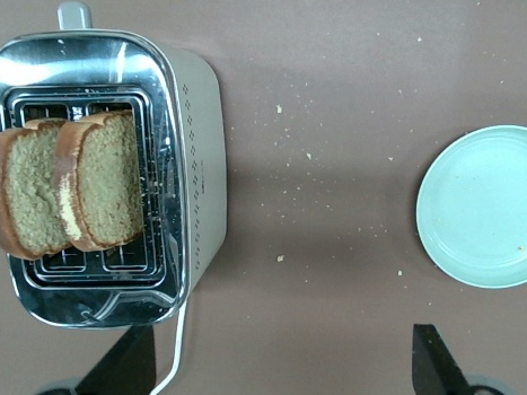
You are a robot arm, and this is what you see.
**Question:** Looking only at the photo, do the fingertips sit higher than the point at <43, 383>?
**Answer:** yes

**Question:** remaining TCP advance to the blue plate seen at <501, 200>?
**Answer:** 14.4 in

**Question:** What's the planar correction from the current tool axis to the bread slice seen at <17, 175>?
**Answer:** left 8.0 in, up 1.7 in

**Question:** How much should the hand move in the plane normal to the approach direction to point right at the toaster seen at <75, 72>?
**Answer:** left 6.8 in, up 4.7 in

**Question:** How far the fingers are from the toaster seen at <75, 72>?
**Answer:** 10.9 in

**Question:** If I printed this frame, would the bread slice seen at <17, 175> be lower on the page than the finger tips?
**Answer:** no

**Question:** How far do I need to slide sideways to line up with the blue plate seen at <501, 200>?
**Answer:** right 9.4 in

